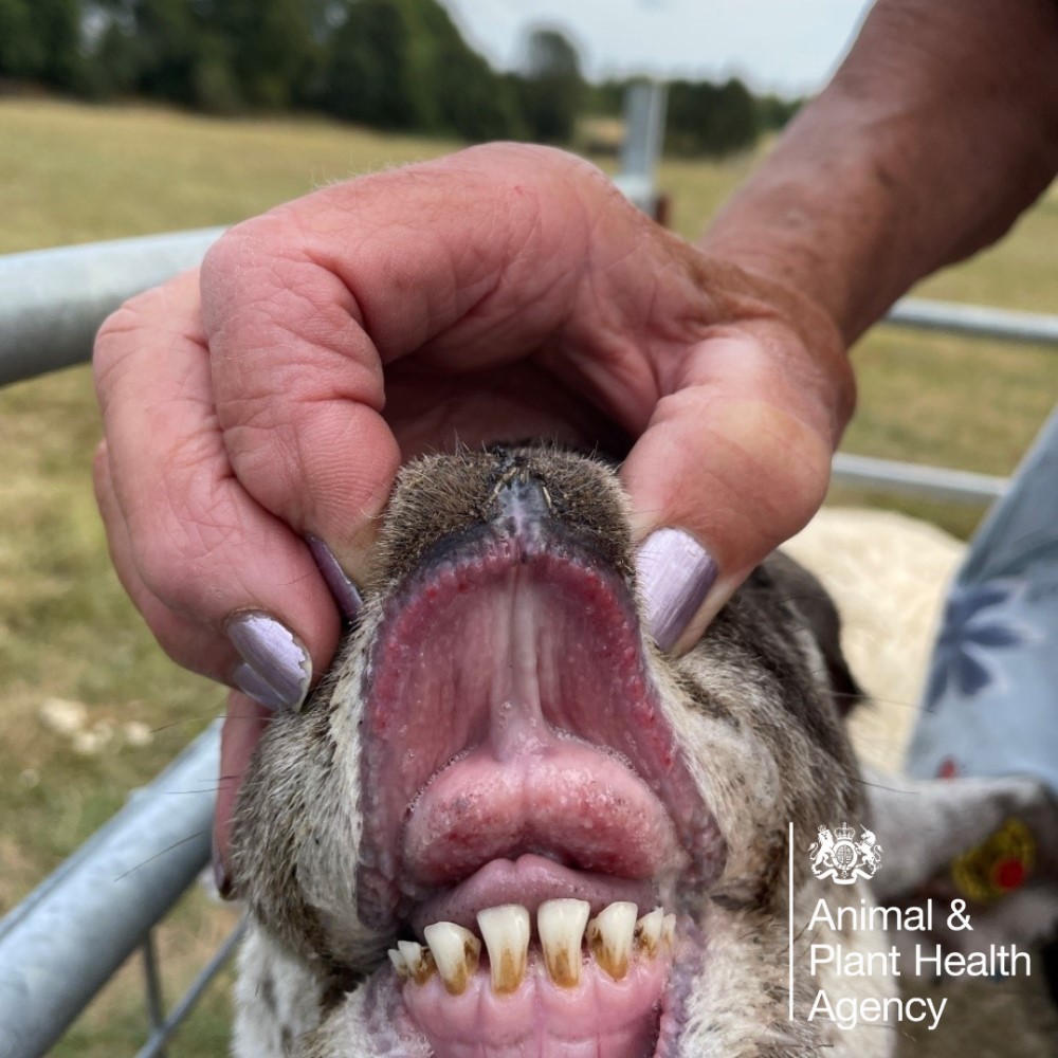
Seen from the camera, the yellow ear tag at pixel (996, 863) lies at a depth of 51 cm.
